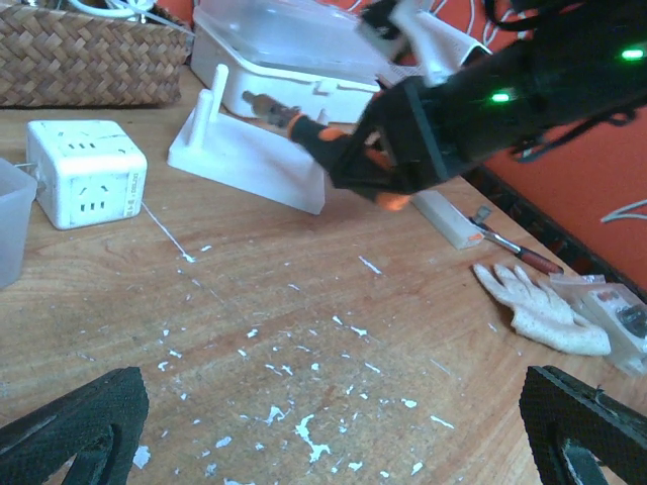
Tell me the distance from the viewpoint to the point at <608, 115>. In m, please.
The point at <608, 115> is at a depth of 0.202 m.
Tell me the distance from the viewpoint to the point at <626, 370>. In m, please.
The point at <626, 370> is at a depth of 0.439 m.
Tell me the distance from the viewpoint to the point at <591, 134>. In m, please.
The point at <591, 134> is at a depth of 0.635 m.
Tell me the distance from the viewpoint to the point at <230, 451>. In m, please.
The point at <230, 451> is at a depth of 0.212 m.
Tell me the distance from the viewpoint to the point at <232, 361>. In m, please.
The point at <232, 361> is at a depth of 0.251 m.
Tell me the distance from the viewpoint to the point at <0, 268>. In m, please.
The point at <0, 268> is at a depth of 0.211 m.
